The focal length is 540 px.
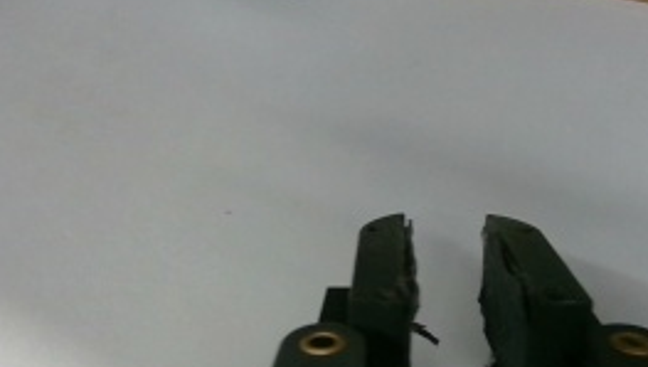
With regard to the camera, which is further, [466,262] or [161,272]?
[161,272]

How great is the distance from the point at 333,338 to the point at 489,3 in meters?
0.15

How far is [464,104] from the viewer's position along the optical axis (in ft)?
0.55

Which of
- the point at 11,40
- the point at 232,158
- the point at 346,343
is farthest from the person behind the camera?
the point at 11,40

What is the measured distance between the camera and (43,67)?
9.25 inches

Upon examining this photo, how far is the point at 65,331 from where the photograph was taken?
168 mm

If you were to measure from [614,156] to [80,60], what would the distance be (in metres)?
0.20

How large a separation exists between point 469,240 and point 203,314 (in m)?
0.08

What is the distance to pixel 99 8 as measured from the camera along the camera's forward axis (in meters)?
0.24

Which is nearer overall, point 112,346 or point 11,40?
point 112,346

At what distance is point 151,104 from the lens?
207 millimetres

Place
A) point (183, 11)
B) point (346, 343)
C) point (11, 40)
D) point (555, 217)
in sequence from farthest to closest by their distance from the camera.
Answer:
point (11, 40)
point (183, 11)
point (555, 217)
point (346, 343)

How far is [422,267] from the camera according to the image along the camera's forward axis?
0.474 ft

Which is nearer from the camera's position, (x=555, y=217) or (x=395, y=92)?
(x=555, y=217)

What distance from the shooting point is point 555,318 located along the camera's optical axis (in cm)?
6.8

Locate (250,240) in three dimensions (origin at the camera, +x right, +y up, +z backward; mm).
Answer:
(-22, -17, -165)

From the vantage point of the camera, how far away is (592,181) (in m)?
0.14

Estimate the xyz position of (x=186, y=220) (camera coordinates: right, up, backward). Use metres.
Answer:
(-0.043, -0.012, -0.176)

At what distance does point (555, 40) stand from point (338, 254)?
0.324ft

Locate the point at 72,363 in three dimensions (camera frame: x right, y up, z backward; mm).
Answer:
(-72, -52, -162)

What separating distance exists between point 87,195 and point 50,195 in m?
0.01

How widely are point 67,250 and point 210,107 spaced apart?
6.6 cm

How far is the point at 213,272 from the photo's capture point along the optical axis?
163 millimetres
